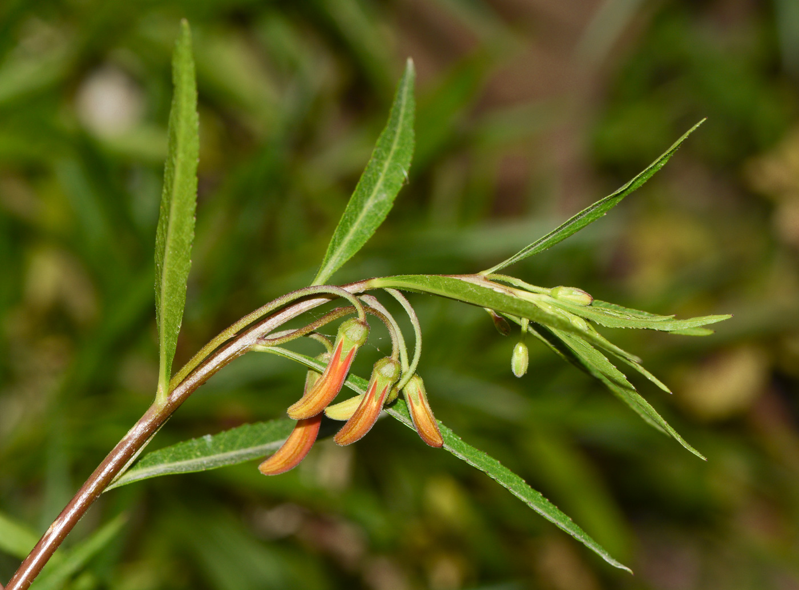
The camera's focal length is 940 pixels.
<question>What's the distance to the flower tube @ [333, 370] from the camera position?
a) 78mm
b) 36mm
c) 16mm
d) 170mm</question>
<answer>d)</answer>
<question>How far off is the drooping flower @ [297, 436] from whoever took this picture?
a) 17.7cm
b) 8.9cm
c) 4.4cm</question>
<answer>a)</answer>
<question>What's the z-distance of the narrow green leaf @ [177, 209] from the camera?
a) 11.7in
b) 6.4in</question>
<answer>b)</answer>
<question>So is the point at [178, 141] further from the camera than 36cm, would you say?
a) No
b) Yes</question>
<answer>a)</answer>
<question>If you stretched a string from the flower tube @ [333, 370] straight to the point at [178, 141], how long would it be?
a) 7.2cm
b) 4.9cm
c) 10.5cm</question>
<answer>b)</answer>
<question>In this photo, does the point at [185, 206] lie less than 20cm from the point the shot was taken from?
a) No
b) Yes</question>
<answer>b)</answer>
